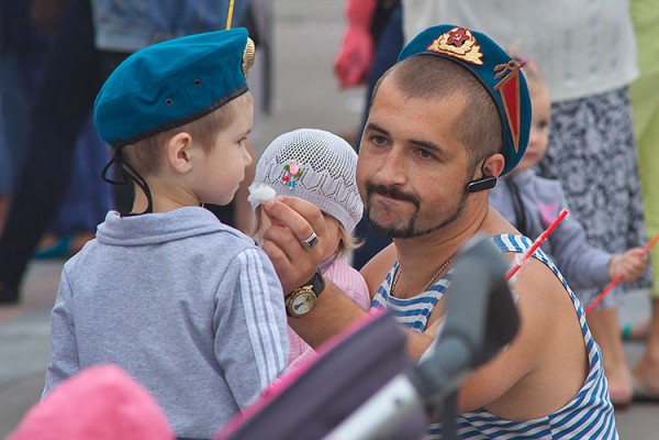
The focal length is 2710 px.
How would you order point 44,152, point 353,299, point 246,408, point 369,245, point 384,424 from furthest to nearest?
point 44,152
point 369,245
point 353,299
point 246,408
point 384,424

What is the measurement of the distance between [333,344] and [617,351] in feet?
20.3

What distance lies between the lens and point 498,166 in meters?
5.15

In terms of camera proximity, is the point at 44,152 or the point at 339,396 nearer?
the point at 339,396

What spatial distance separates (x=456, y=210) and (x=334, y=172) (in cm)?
95

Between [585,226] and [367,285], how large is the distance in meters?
2.98

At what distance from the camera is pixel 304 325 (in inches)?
194

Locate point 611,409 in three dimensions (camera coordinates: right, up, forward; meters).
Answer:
(0.54, -0.36, 5.21)

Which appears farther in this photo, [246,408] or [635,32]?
[635,32]

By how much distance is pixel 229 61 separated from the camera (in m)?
4.73

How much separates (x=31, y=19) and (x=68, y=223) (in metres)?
1.22

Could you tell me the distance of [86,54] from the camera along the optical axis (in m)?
10.3

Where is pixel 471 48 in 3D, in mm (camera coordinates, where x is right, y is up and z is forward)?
(269, 323, 5121)

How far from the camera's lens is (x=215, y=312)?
4.46 m

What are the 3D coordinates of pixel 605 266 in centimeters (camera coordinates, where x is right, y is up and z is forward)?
(79, -13, 779)

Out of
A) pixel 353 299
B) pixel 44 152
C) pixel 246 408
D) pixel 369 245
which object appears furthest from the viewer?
pixel 44 152

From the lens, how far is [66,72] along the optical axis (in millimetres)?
10500

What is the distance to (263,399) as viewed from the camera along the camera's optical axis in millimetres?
4332

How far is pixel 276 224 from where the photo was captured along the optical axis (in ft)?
15.7

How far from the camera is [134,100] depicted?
461 centimetres

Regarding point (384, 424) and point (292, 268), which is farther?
point (292, 268)

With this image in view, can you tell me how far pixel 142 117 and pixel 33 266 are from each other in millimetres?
8260

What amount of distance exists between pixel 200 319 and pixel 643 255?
3.33m
